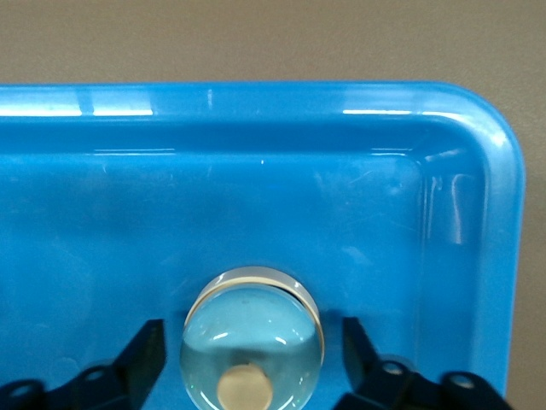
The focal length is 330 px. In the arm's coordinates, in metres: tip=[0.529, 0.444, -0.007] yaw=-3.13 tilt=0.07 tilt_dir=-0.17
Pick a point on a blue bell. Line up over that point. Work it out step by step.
Blue bell: pixel (252, 337)
Spot straight below the gripper: (253, 326)
Error right in the picture ~ 0.005 m
Error up in the picture ~ 0.015 m (measured in the arm's xy plane; from this camera angle, the point appears below the landing spot)
Picture right, in the arm's axes = (cos(yaw), sin(yaw)) = (cos(-3.13), sin(-3.13)) = (-1.000, -0.012)
Picture up, in the arm's axes = (-sin(yaw), cos(yaw)) = (0.012, -1.000)
Move = error right * picture right + error up * picture up = 0.005 * (-1.000, -0.012) + 0.015 * (0.012, -1.000) = (-0.005, -0.015) m
New position = tip + move = (0.529, 0.444) + (-0.005, -0.015) = (0.524, 0.429) m
Distance to move = sqrt((-0.005)**2 + (-0.015)**2) = 0.016 m
Lined up before the move (within 0.02 m)? 0.016 < 0.02, so yes
